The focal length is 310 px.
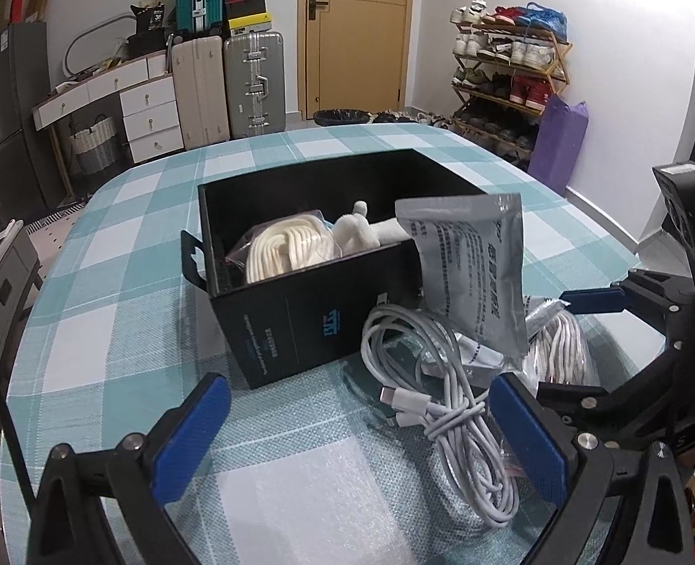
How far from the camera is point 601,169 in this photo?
1.044m

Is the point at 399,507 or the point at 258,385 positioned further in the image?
the point at 258,385

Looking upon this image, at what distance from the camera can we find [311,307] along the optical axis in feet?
0.453

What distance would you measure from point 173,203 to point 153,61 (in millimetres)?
1670

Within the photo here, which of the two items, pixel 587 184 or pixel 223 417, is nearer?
pixel 223 417

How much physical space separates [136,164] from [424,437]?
6.919 ft

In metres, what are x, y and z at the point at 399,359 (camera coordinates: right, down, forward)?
(0.031, 0.046, 0.179)

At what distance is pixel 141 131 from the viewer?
1372 mm

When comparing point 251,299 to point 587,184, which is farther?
point 587,184

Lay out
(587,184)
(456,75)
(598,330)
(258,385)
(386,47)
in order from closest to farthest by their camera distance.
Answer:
(258,385)
(598,330)
(587,184)
(456,75)
(386,47)

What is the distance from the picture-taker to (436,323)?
0.147m

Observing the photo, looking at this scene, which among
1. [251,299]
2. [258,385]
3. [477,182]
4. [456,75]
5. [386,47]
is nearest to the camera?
[251,299]

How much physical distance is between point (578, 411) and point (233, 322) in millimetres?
153

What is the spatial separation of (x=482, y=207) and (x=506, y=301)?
4.1 centimetres

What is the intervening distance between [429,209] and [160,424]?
127 mm

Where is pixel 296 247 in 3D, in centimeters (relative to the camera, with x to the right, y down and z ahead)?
(-3.0, -2.1, 17.9)

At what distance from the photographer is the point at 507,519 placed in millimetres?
92

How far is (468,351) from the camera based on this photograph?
5.93 inches

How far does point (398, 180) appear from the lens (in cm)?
25.5

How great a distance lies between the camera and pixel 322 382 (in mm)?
167

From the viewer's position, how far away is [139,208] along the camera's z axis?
32.0 cm

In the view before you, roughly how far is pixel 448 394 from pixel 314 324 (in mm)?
71

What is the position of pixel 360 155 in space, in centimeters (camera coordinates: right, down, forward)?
(0.9, -9.9, 22.7)
